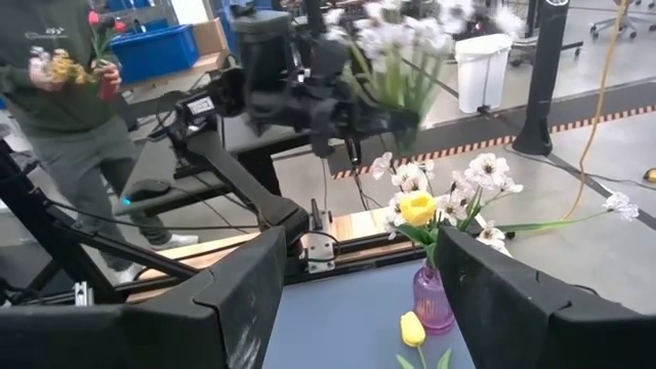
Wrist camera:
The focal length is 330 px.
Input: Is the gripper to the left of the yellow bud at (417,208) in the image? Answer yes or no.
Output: Yes.
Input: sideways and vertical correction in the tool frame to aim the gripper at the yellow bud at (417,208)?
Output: 6.7 cm right / 7.2 cm down.
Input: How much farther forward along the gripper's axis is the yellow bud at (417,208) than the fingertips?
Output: ~18.4 cm.
